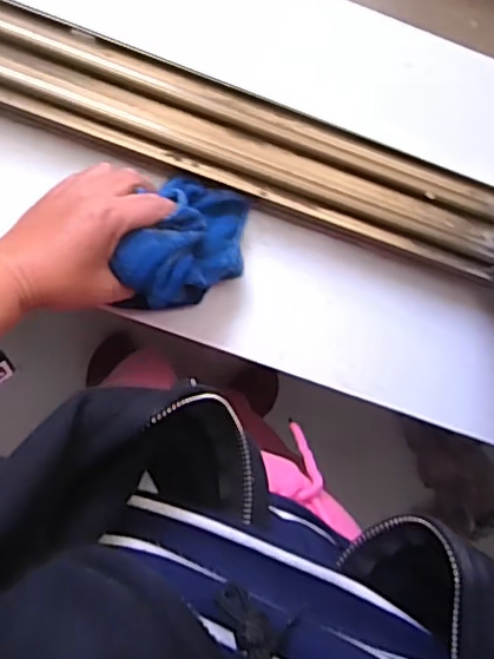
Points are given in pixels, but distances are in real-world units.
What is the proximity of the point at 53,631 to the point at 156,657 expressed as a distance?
0.028 m

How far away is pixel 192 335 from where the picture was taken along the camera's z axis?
1.903ft

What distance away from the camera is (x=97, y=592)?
0.629 ft

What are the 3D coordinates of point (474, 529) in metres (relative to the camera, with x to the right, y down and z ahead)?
(0.457, 0.399, 1.396)

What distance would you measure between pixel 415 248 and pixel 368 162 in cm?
8.8

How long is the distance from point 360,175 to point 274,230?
0.092 metres

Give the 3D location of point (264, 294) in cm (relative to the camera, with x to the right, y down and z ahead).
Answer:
(1.5, -3.3, 59.5)

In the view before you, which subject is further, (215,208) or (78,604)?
(215,208)

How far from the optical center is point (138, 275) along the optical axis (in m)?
0.490

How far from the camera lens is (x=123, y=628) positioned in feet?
0.599

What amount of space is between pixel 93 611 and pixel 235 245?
0.402m

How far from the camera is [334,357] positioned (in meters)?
0.620

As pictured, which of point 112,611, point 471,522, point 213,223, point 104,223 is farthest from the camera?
point 471,522

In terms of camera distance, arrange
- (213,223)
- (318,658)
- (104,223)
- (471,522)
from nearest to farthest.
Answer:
(318,658) < (104,223) < (213,223) < (471,522)

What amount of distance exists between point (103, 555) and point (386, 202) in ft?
1.499

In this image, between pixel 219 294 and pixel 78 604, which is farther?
pixel 219 294

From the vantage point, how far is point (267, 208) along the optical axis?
579 millimetres

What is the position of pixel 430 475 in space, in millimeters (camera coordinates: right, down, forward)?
(376, 295, 1412)

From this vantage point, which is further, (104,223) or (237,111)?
(237,111)

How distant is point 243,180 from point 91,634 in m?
0.442

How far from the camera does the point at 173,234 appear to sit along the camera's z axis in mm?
499

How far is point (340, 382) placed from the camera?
0.618 m

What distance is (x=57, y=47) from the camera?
56.2 centimetres
